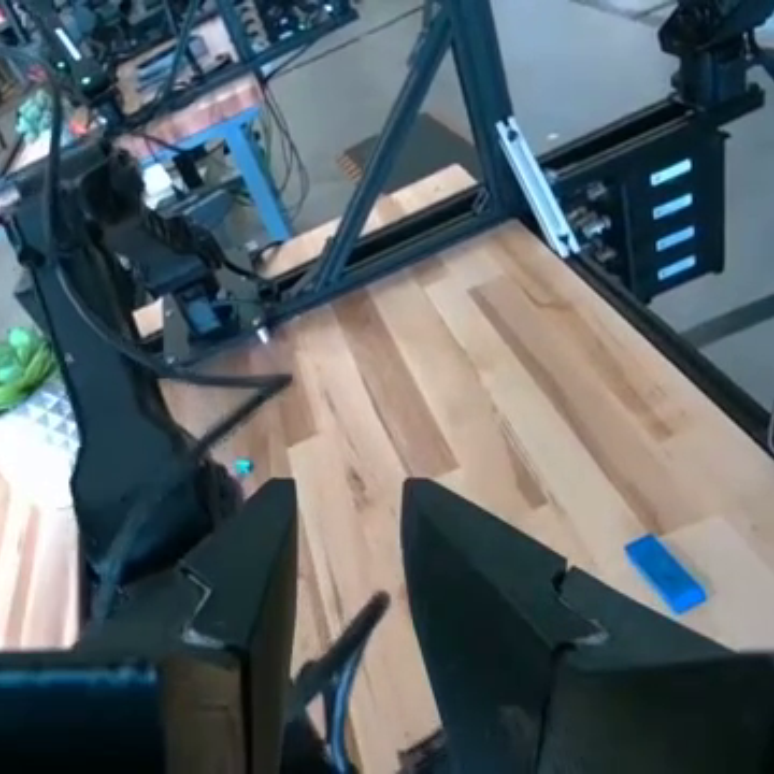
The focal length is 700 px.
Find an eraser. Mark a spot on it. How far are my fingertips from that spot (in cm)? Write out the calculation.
Where the fingertips would meet: at (361, 514), depth ≈ 11.0 cm
Eraser: at (682, 592), depth ≈ 41.3 cm
Forward = object depth - fingertip depth = 41.3 - 11.0 = 30.3 cm
Right of the fingertips ≈ 22.0 cm
Down from the fingertips ≈ 10.0 cm
Distance = √(forward² + right² + down²) = √(30.3² + 22.0² + 10.0²) = 38.8 cm
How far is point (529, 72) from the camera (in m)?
3.273
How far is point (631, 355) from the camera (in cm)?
56.4
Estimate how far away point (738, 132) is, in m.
2.299
